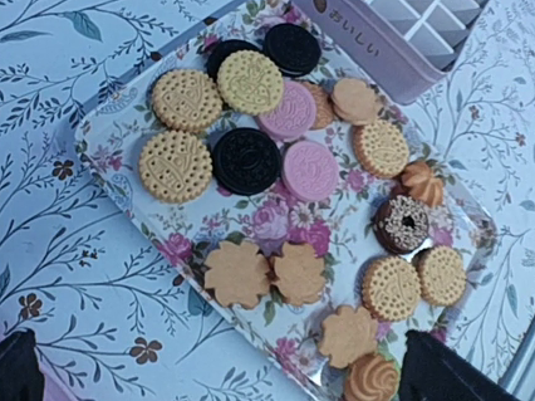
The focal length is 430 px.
Would the brown cookie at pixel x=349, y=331 survive a crop that discards the left half of the image?
Answer: yes
Which side of the brown cookie is its far side from the gripper, left or right, as the camera sees it?
Answer: right
